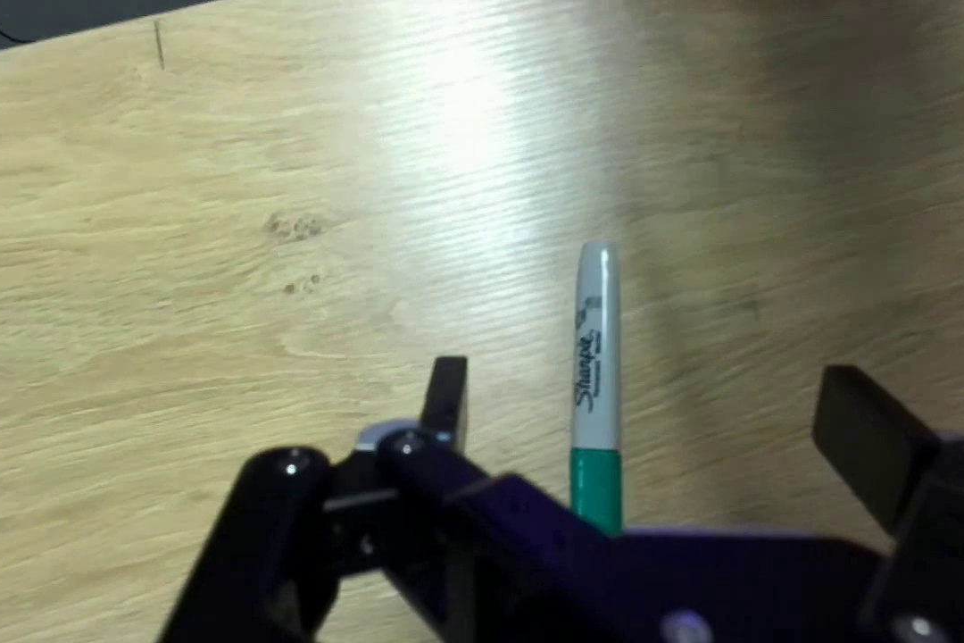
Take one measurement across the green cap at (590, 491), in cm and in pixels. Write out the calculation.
Real span: about 2.1 cm
Opposite edges: (570, 492), (621, 490)
Apparent span = sqrt((621 - 570)^2 + (492 - 490)^2) = 51 px
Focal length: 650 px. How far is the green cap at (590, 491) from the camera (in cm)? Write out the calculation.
Distance = focal length * real span / apparent span = 650 * 2.1 / 51 = 26.8 cm
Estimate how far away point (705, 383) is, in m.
0.277
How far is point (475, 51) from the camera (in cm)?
30.8
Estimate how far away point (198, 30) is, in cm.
31.4
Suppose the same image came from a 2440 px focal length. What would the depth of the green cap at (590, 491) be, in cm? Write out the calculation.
Distance = focal length * real span / apparent span = 2440 * 2.1 / 51 = 100.5 cm
